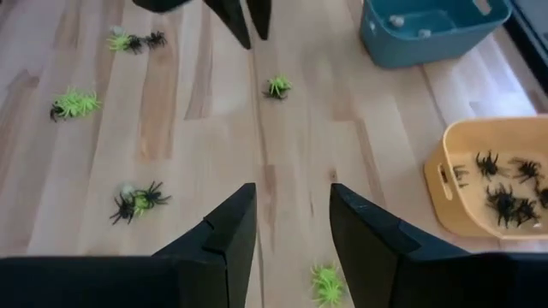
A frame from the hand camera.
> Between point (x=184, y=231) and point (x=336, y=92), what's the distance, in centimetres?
23.1 centimetres.
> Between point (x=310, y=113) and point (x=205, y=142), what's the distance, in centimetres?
12.5 centimetres.
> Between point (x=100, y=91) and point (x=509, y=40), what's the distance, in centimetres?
53.9 centimetres.
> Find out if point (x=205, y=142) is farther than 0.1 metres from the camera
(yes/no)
Yes.
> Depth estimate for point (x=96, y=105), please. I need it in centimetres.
33.4 centimetres.
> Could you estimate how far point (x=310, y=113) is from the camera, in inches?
12.8 inches.
